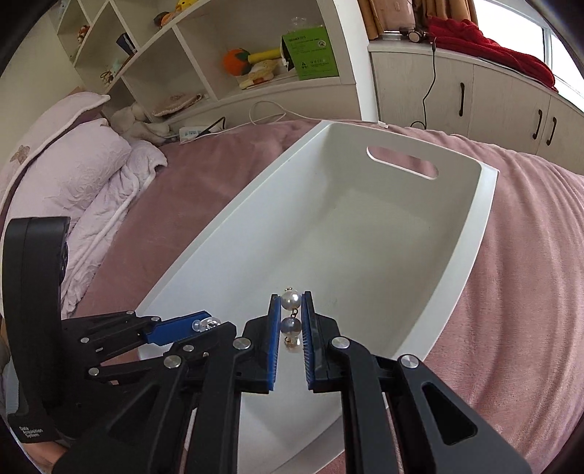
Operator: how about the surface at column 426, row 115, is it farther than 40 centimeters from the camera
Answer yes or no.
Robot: Yes
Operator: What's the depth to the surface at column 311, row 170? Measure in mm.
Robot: Approx. 225 millimeters
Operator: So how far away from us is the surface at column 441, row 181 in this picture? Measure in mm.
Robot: Approx. 168 millimeters
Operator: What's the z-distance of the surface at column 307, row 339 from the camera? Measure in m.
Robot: Approx. 0.081 meters
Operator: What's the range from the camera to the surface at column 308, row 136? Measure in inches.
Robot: Approx. 8.3 inches
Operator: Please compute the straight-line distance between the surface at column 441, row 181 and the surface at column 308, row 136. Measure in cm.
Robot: Approx. 13.8 centimeters
